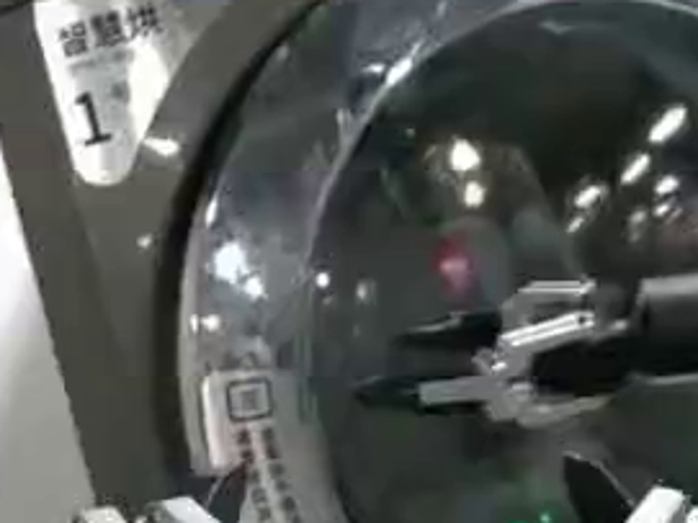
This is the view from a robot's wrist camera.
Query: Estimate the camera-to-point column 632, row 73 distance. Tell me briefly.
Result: Roughly 0.534 meters from the viewpoint.
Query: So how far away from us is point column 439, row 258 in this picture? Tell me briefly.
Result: The camera is 0.516 meters from point column 439, row 258.
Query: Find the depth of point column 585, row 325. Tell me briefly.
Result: It's 0.373 meters away.
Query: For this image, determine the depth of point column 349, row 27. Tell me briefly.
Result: About 0.511 meters.
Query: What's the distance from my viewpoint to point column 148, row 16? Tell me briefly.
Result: Close to 0.528 meters.
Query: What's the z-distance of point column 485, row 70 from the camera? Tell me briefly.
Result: The depth is 0.528 meters.
